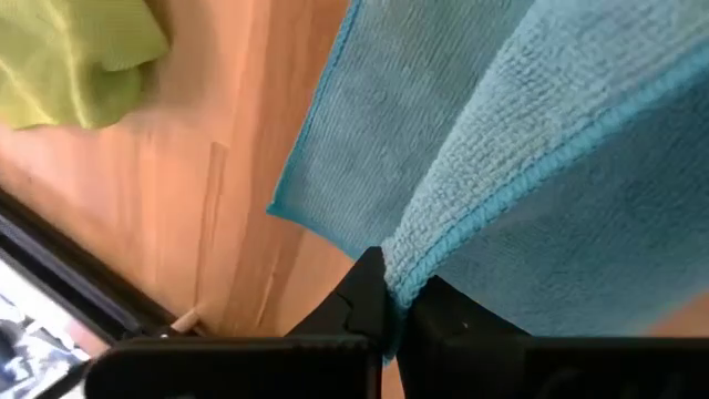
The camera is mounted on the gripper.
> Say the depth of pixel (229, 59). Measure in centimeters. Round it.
The depth is 17 cm.
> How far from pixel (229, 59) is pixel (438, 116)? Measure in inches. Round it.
About 4 in apart.
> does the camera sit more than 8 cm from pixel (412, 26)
yep
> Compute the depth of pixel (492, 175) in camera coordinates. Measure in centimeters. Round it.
Estimated at 8 cm.
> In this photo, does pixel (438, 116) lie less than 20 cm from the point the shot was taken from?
yep
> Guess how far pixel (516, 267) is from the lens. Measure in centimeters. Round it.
I'd estimate 14 cm.
